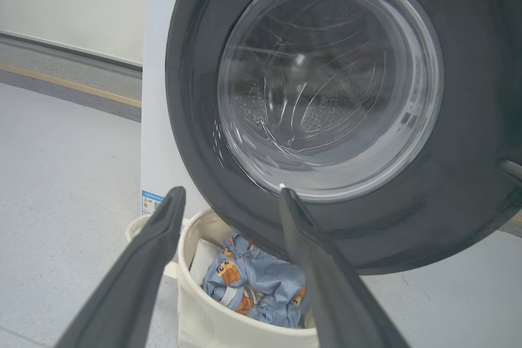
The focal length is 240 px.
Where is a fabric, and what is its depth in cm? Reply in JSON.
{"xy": [244, 269], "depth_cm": 45.4}
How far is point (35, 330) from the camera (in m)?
0.438
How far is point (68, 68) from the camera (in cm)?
129.3
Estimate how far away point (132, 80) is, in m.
1.353
